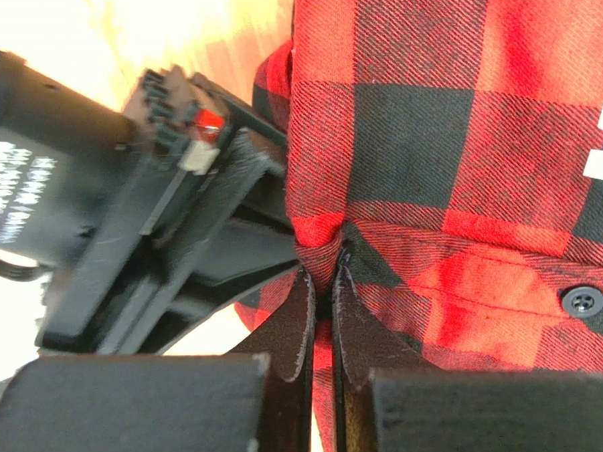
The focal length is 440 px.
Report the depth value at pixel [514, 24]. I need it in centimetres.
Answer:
It's about 12.3 centimetres away.
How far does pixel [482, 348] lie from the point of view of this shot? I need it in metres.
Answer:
Depth: 0.149 metres.
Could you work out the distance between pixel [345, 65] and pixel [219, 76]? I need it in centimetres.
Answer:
That's roughly 12.4 centimetres.
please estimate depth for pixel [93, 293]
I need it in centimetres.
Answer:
It's about 13.5 centimetres away.
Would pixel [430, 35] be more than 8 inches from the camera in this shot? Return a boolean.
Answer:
false
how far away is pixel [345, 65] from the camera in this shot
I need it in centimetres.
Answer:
12.3 centimetres.
